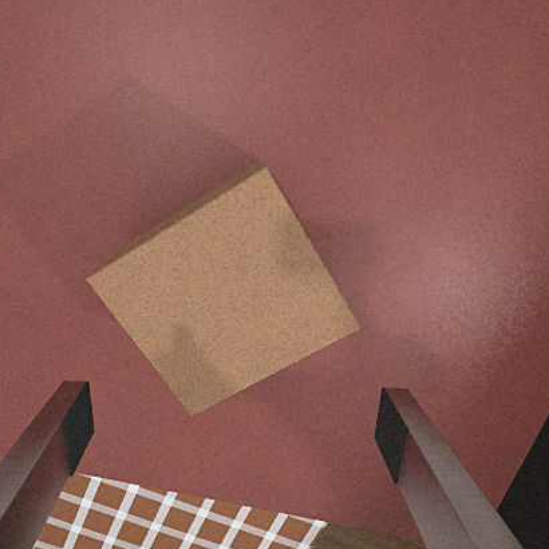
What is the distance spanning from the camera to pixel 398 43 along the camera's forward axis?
20.7 centimetres

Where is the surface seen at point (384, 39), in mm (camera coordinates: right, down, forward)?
(63, -136, 206)

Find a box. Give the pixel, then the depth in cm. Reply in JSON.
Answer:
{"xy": [224, 292], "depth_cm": 18.0}

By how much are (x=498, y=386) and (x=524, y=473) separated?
1.240 feet

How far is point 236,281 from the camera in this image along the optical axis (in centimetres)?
17.9

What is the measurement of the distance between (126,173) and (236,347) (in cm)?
12.9

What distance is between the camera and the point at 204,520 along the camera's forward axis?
1.058 feet

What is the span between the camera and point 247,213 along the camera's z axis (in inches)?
6.59

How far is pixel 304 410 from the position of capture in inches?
11.45

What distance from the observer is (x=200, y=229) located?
168 millimetres

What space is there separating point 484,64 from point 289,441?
0.288m

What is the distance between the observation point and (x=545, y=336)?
28.4 centimetres

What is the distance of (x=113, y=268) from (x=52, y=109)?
11.7cm

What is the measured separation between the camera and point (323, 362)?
0.277 m

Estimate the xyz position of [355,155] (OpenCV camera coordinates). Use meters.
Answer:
(0.050, -0.075, 0.227)
